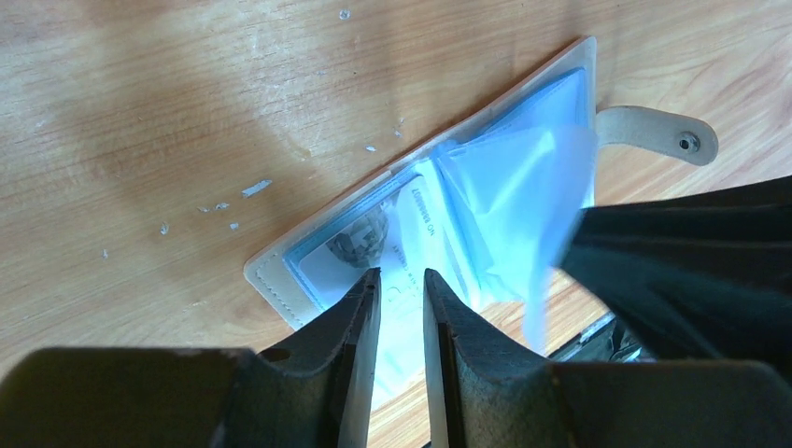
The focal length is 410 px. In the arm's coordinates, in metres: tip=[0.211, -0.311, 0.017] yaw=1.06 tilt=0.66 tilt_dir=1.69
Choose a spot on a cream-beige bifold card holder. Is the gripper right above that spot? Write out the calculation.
Cream-beige bifold card holder: at (466, 212)
Spot straight below the gripper: (389, 265)
Gap right in the image ≈ 0.032 m
Gap up in the image ≈ 0.017 m
Image right, in the arm's axes = (cos(yaw), sin(yaw)) = (cos(1.06), sin(1.06)) = (0.489, 0.872)
Image up, in the arm's axes = (-sin(yaw), cos(yaw)) = (-0.872, 0.489)
Move = gap right × image right + gap up × image up = 0.032 × (0.489, 0.872) + 0.017 × (-0.872, 0.489) = (0.001, 0.036) m
New position = tip + move = (0.211, -0.311) + (0.001, 0.036) = (0.212, -0.275) m
Distance to move = √(0.001² + 0.036²) = 0.036 m
Lined up (within 0.02 m)? 0.036 ≥ 0.02, so no
